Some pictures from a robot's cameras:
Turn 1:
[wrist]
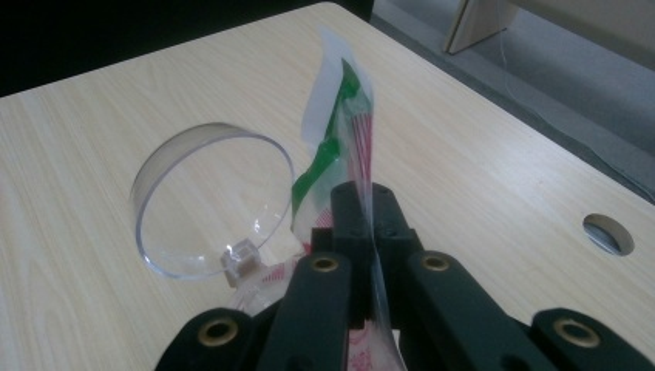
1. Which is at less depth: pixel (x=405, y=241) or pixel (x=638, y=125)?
Pixel (x=405, y=241)
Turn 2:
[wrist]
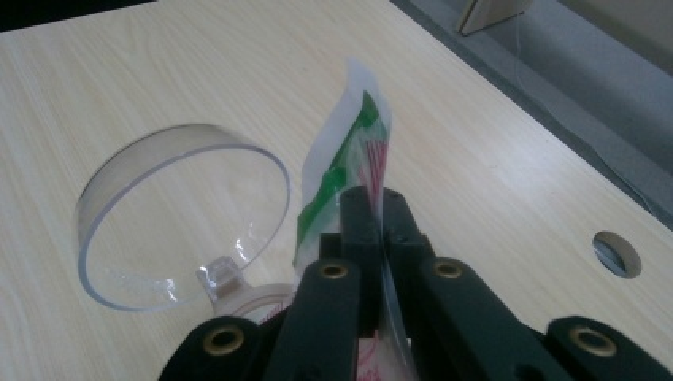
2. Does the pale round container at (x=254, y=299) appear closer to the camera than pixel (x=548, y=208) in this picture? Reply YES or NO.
YES
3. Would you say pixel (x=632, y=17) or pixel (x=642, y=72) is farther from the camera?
Pixel (x=642, y=72)
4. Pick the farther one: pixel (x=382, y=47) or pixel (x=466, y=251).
Pixel (x=382, y=47)
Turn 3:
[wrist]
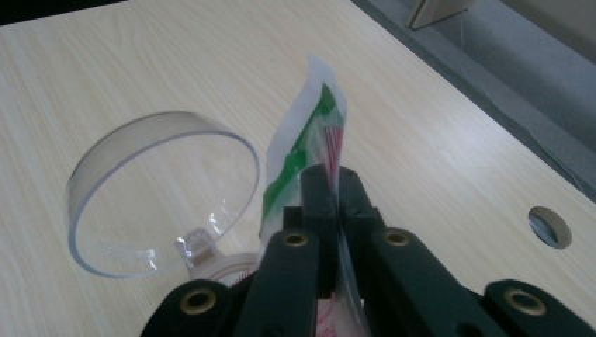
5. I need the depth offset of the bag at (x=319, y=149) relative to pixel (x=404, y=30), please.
-55.8 inches
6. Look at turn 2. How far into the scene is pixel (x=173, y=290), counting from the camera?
5.6 inches
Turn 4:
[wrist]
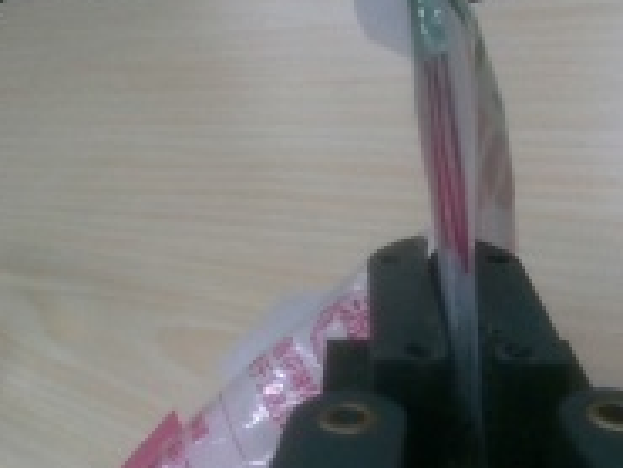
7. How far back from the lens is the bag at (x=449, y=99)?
3.8 inches
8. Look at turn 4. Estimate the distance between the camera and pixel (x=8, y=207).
15.0 inches
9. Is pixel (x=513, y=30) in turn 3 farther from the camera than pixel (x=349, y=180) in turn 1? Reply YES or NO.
YES
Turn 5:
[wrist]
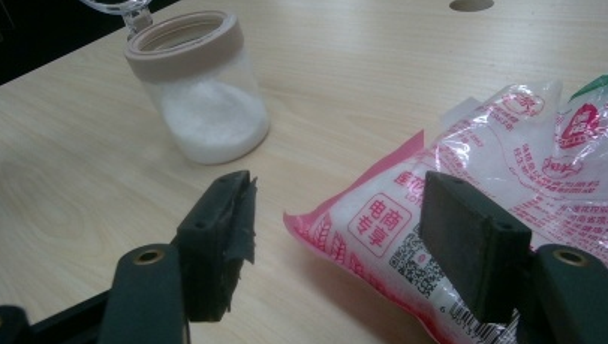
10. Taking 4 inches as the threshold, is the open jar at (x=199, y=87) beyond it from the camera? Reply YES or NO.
YES
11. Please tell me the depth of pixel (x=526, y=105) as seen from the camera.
6.6 inches
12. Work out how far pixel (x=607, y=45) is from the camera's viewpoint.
10.9 inches
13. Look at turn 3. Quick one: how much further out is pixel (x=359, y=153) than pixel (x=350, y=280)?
10.2 inches
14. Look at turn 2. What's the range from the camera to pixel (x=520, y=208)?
13.4 inches
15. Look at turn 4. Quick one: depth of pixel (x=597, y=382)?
7.2 inches
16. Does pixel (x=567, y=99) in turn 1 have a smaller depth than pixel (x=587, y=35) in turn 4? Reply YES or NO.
NO
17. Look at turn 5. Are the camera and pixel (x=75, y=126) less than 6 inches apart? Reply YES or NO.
NO
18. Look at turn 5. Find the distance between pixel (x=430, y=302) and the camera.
4.6 inches
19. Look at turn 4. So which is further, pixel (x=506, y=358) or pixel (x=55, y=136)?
Pixel (x=55, y=136)
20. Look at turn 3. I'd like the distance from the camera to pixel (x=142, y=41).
14.3 inches
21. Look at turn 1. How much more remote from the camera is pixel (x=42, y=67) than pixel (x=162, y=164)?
22.0 inches
